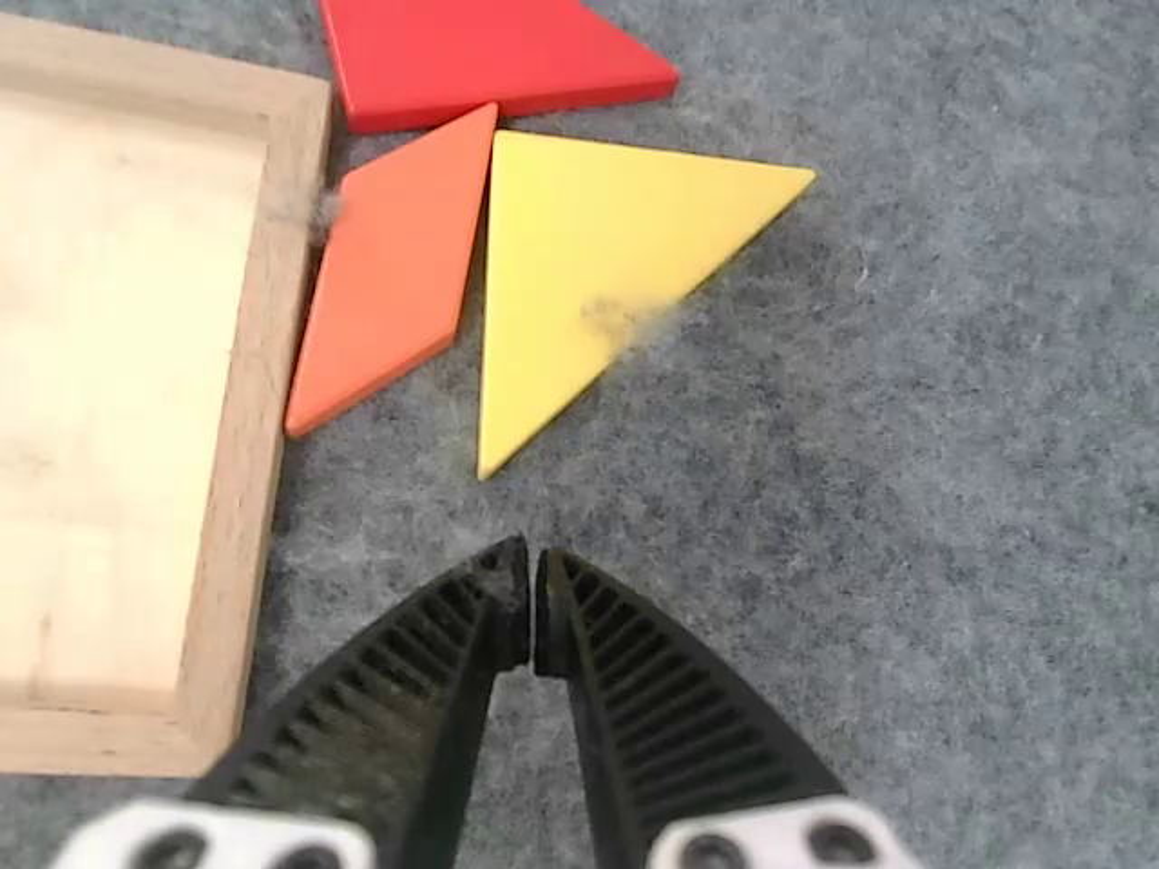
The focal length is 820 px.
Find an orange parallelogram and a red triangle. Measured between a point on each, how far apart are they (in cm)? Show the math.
Orange parallelogram: pixel (395, 263), depth ≈ 14.8 cm
Red triangle: pixel (480, 55), depth ≈ 16.2 cm
Gap in the image plane ≈ 4.6 cm
Depth gap = 16.2 - 14.8 = 1.4 cm
Straight-line distance = √(gap in the image plane² + depth gap²) = √(4.6² + 1.4²) = 4.8 cm
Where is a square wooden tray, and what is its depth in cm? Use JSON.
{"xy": [109, 362], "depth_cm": 13.8}
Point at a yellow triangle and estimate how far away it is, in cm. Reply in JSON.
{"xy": [580, 254], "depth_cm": 15.7}
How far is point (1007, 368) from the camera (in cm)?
18.0
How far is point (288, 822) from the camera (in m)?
0.073
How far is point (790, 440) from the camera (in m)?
0.169
